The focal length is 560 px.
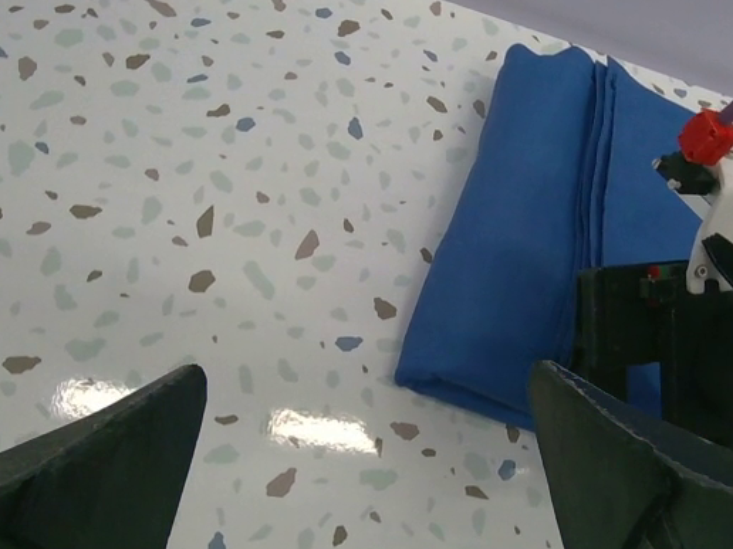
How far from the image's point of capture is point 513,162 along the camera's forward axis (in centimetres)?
40.9

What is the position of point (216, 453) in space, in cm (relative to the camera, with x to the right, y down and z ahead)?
(-9.3, 11.2, 34.9)

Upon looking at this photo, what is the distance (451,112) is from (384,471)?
1.027 feet

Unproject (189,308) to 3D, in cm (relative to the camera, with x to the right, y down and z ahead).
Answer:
(-11.8, 2.3, 37.8)

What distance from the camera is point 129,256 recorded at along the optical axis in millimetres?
382

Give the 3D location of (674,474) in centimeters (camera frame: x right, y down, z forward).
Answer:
(4.2, 2.8, 7.3)

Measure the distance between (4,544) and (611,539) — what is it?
9.2cm

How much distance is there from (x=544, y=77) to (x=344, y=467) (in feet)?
1.11

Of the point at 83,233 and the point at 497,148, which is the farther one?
the point at 497,148

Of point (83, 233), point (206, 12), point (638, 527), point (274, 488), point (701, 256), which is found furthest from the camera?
point (206, 12)

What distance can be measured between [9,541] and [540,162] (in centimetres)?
39.8

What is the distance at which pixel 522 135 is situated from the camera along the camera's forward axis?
16.47 inches

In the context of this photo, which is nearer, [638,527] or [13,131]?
[638,527]

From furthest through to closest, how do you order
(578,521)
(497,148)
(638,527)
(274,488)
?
(497,148), (274,488), (578,521), (638,527)

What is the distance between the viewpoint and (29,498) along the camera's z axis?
78mm

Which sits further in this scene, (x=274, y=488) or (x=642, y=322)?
(x=274, y=488)

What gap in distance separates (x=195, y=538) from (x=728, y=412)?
0.29m

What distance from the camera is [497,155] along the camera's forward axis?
0.42m

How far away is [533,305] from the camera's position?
375 millimetres

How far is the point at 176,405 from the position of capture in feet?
0.43

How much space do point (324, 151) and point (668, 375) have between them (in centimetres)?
30.4

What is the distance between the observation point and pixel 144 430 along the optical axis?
11.4 cm

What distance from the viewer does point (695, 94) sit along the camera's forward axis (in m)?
0.60
